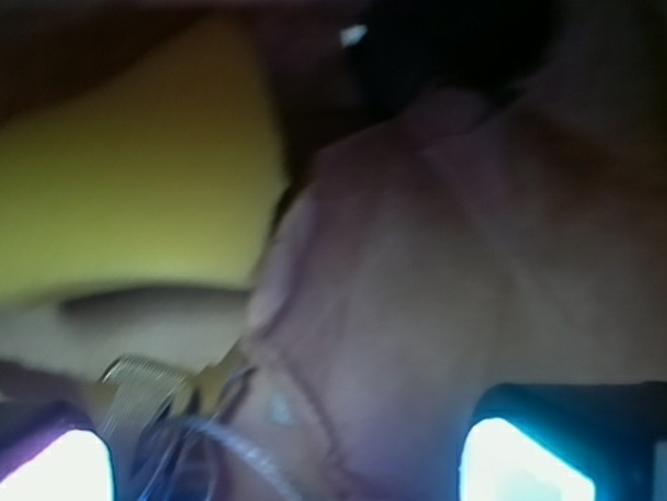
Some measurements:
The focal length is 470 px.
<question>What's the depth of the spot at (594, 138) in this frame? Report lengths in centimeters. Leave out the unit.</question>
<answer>7.7</answer>
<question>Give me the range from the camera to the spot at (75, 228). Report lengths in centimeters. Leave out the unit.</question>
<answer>6.5</answer>
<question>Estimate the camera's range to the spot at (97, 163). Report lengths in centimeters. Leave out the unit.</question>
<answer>6.6</answer>
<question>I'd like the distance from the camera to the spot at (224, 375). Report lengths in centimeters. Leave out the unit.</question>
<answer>8.7</answer>
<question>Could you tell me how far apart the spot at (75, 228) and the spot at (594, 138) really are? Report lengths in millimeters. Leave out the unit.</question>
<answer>81</answer>
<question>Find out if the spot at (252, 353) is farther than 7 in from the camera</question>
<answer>no</answer>
